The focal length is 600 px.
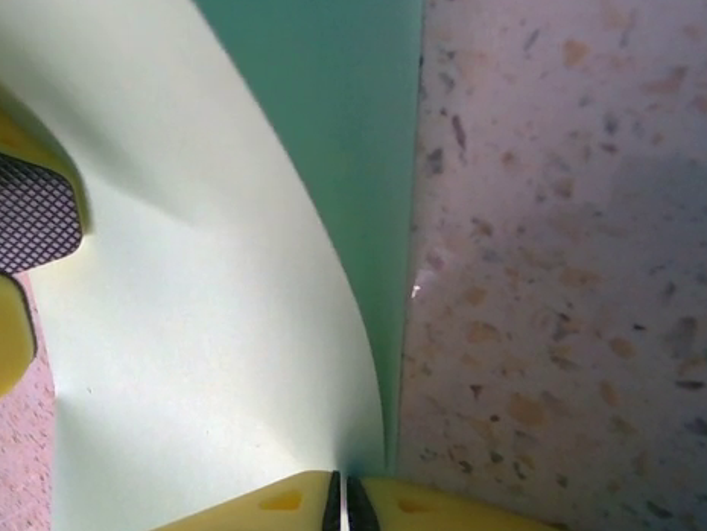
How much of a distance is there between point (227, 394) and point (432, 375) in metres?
0.044

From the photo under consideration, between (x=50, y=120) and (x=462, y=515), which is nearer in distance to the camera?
(x=462, y=515)

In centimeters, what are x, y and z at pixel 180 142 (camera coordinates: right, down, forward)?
(-2.4, -1.7, 8.3)

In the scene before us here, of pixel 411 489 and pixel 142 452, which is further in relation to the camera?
pixel 142 452

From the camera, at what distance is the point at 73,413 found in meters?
0.147

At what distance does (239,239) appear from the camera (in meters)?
0.084

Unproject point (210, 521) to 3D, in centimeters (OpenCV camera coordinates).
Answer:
(-1.7, 3.1, 7.1)

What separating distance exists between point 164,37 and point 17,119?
4.8 cm

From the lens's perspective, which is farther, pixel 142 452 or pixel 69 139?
pixel 142 452

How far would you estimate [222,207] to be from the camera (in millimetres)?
84

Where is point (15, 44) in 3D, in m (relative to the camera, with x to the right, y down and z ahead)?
(-0.057, -0.037, 0.100)

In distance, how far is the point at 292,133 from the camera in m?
0.071

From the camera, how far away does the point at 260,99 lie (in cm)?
7.2

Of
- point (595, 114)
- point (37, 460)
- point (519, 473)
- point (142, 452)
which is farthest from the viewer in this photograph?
point (37, 460)

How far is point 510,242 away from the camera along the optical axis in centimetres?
6.1

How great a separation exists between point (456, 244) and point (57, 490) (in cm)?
17.2

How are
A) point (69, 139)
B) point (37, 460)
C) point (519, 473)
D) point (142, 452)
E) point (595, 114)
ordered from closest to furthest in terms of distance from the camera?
point (595, 114)
point (519, 473)
point (69, 139)
point (142, 452)
point (37, 460)

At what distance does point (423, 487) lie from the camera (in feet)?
0.270

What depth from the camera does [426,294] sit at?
69 mm

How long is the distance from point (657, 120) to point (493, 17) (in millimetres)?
17

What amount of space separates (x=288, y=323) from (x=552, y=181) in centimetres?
4.4

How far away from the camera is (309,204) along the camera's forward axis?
0.074 metres

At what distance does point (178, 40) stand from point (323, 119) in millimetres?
24
